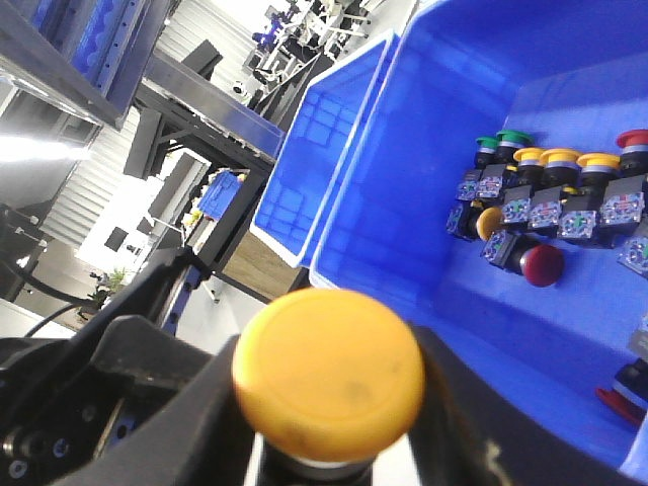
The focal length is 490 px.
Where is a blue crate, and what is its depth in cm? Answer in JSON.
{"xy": [300, 194], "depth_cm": 99.1}
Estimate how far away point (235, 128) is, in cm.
100.1
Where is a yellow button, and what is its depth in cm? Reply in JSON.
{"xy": [327, 367], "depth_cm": 8.8}
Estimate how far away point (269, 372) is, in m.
0.087
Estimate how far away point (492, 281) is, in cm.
50.1
